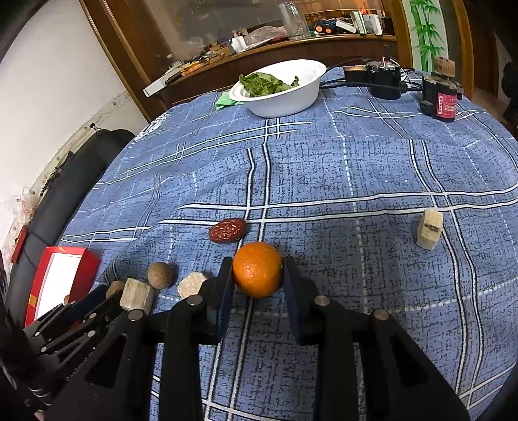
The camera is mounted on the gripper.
| camera-to-orange fruit at x=256, y=265 distance | 10 cm |
| estimated depth of the pale round fruit at x=159, y=272 | 13 cm |
